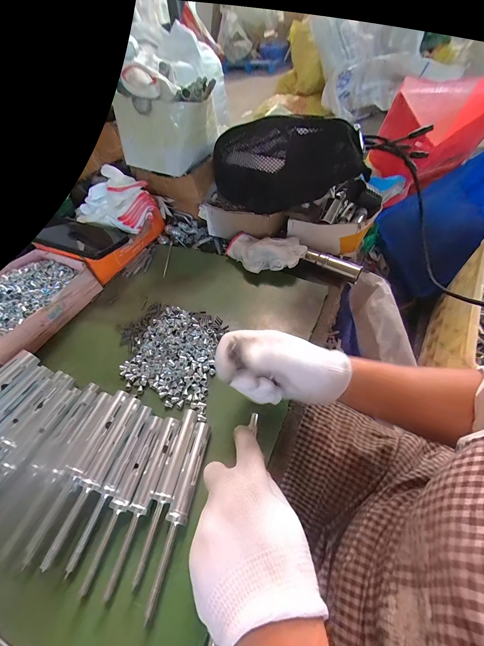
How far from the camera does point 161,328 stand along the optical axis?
377 mm

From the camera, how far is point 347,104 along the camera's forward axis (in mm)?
1519

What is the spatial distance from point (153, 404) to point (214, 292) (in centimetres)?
18.9

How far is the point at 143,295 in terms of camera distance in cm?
42.5

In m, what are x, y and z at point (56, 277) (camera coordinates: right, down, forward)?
(-0.294, -0.073, 0.408)

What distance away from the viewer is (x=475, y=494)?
0.574ft

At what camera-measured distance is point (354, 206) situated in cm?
44.7

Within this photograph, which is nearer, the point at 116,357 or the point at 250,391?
the point at 250,391

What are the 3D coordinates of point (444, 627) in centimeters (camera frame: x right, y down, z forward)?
(12.1, 18.2, 15.4)

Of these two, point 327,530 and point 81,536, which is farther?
point 327,530

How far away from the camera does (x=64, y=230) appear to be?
2.024 feet

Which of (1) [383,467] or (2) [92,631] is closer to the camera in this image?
(2) [92,631]

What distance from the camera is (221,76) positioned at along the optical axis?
4.894 ft

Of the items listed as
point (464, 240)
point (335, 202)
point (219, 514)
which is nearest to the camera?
point (219, 514)

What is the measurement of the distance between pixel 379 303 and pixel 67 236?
0.75 metres

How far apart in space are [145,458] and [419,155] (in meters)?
0.64

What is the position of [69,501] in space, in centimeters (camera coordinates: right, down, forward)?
(-16.4, 16.9, 24.4)

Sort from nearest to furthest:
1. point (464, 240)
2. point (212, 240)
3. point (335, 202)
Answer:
point (335, 202) < point (212, 240) < point (464, 240)

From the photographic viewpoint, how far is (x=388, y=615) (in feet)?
0.67

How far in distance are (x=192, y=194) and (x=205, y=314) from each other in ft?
0.79

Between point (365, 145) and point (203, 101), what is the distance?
0.27 meters

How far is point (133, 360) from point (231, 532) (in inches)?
9.48

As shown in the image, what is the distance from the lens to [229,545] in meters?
0.17
